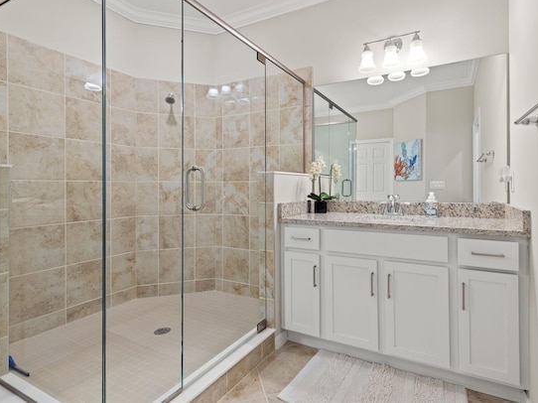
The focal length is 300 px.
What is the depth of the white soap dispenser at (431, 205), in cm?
220.9
